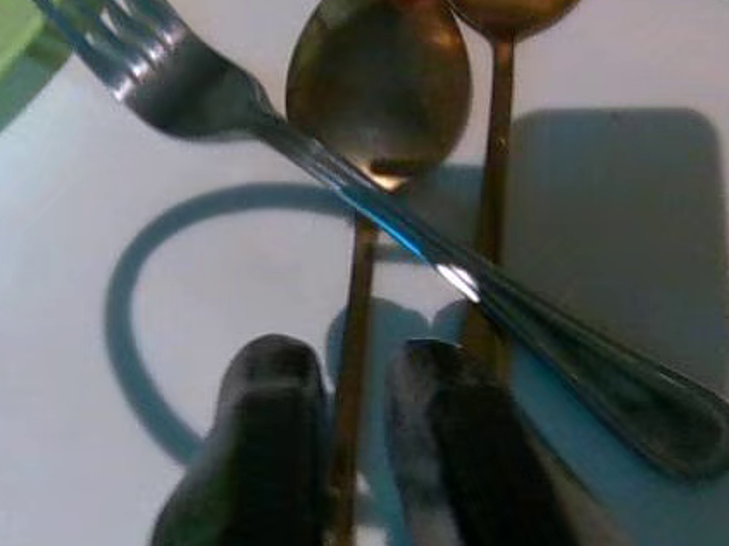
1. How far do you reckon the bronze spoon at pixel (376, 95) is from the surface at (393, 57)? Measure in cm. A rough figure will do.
1
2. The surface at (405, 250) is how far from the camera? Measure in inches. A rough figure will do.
6
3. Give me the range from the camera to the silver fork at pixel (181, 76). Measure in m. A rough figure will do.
0.16
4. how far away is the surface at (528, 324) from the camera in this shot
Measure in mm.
136
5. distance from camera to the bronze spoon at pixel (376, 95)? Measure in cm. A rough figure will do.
15
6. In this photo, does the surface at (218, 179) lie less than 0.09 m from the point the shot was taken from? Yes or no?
No
